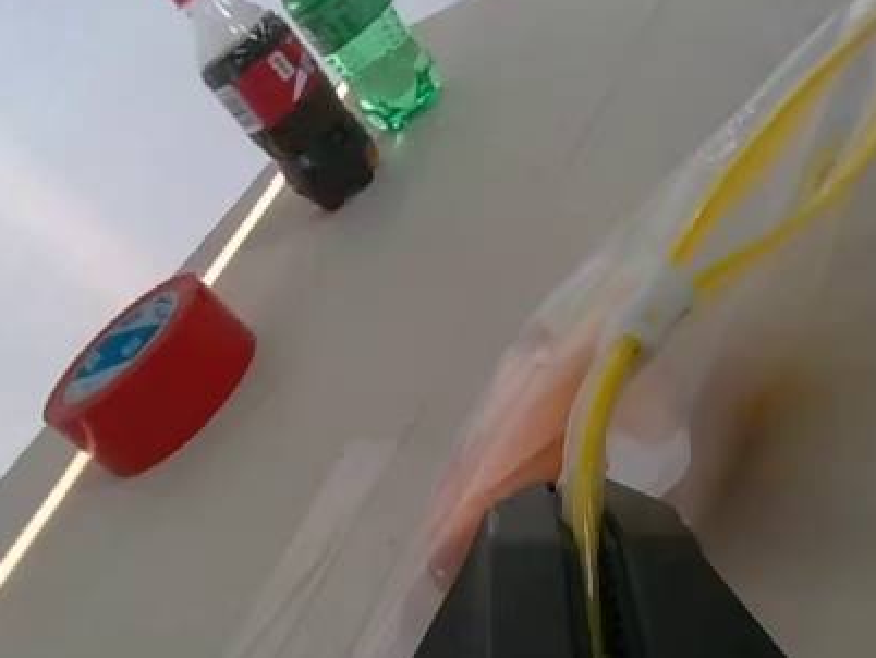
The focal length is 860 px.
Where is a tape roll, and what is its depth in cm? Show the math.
Location: (142, 388)
Opposite edges: (83, 448), (226, 305)
Size in the image = √((226 − 83)² + (448 − 305)²) = 202 px
Real size ≈ 10.2 cm
Depth = focal length × real size ÷ size in the image = 860 × 10.2 ÷ 202 = 43.4 cm
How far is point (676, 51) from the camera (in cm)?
39.8
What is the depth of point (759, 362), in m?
0.230
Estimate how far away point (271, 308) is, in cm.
48.5
